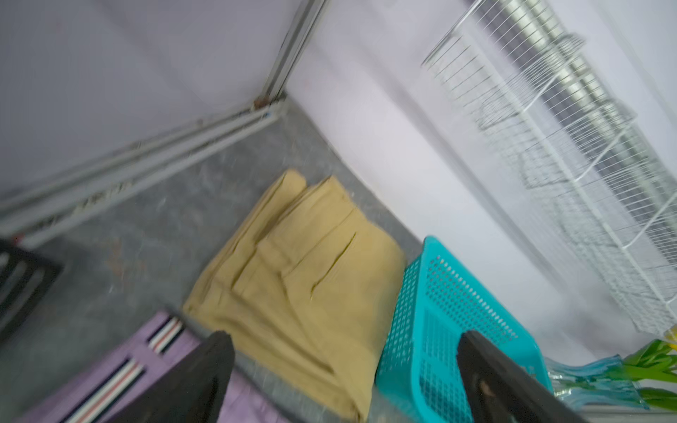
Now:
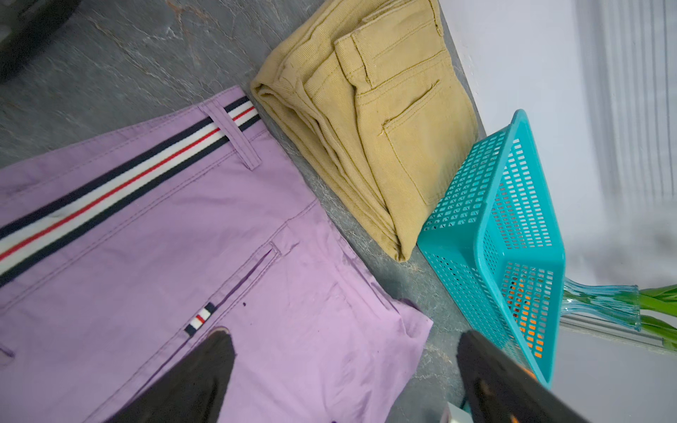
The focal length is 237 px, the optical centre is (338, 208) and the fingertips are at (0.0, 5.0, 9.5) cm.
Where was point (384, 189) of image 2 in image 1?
[323, 351]
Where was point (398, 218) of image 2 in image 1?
[344, 377]
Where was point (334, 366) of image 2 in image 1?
out of view
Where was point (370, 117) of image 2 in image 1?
[297, 288]
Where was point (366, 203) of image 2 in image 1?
[307, 373]
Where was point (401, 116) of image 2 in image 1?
[327, 276]
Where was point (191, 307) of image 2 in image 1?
out of view
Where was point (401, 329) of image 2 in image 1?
out of view
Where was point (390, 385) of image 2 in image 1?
out of view
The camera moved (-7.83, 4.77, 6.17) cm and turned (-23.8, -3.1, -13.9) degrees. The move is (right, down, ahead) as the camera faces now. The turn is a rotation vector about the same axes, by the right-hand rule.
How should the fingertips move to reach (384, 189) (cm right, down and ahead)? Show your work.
Match in image 1: (323, 351)
Lens distortion: small
Corrected for the turn = (323, 351) rotated by (23.8, 3.1, 13.9) degrees = (319, 234)
Disparity in x = 319 − 384 = -65 px
Pixels from centre = 319 − 338 = -19 px
Depth = (focal length × move right − pixels from centre × move ahead) / disparity = (237 × (-7.83) − (-19) × 6.17) / (-65) = (-1855.71 − (-117.23)) / (-65) = -1738.48 / (-65) = 26.7 cm
Right of the camera = (x − centre x) × depth / focal length = (384 − 338) × 26.7 / 237 = 5.2 cm
Down from the camera = (y − centre y) × depth / focal length = (189 − 208) × 26.7 / 237 = -2.1 cm
From the fingertips = (right, down, depth) − fingertips = (5.2, -2.1, 26.7) − (0.0, 5.0, 9.5) = (5.2, -7.1, 17.2) cm
If I closed now, would that point be between the fingertips? no
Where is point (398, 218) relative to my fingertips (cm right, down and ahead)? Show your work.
Match in image 1: (344, 377)
Lens distortion: small
Corrected for the turn = (344, 377) rotated by (23.8, 3.1, 13.9) degrees = (332, 256)
Disparity in x = 332 − 398 = -66 px
Pixels from centre = 332 − 338 = -6 px
Depth = (focal length × move right − pixels from centre × move ahead) / disparity = (237 × (-7.83) − (-6) × 6.17) / (-66) = (-1855.71 − (-37.02)) / (-66) = -1818.69 / (-66) = 27.6 cm
Right of the camera = (x − centre x) × depth / focal length = (398 − 338) × 27.6 / 237 = 7.0 cm
Down from the camera = (y − centre y) × depth / focal length = (218 − 208) × 27.6 / 237 = 1.2 cm
From the fingertips = (right, down, depth) − fingertips = (7.0, 1.2, 27.6) − (0.0, 5.0, 9.5) = (7.0, -3.8, 18.1) cm
If I closed now, would that point be between the fingertips? no
